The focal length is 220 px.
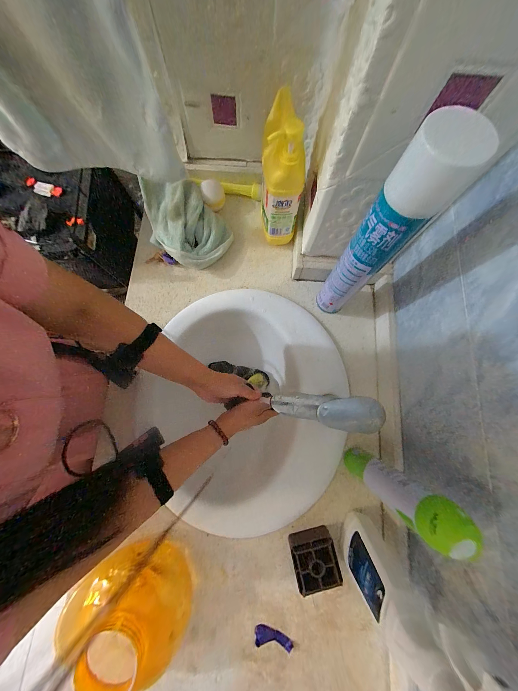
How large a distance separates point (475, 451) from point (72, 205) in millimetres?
852

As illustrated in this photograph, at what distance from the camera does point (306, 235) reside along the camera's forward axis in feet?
1.422

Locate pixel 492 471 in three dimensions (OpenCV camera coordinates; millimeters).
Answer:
(271, 146, 254)

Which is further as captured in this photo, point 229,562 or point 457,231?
point 229,562

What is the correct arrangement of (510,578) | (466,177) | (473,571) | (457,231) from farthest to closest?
(457,231) > (473,571) > (510,578) > (466,177)

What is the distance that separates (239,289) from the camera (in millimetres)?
511

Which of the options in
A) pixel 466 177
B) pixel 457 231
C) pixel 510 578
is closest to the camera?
pixel 466 177

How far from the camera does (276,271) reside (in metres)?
0.532

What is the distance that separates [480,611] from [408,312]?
0.406m

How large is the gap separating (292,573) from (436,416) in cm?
38.8

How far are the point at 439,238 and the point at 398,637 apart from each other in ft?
1.769

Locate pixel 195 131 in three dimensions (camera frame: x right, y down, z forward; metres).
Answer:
(-0.136, -0.460, 0.470)

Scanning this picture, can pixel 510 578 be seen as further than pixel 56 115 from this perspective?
No

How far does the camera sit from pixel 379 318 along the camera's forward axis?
1.605ft

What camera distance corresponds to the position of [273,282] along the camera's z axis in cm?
52.1

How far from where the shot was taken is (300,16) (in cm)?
30.1

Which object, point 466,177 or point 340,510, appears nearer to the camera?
point 466,177

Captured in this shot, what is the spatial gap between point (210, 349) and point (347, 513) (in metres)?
0.455

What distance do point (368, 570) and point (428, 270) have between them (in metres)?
0.492

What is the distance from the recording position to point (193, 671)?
0.391m

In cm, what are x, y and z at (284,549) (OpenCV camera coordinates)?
(4.8, 38.6, 41.5)

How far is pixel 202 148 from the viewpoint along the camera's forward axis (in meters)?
0.500

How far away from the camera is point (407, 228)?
244 mm
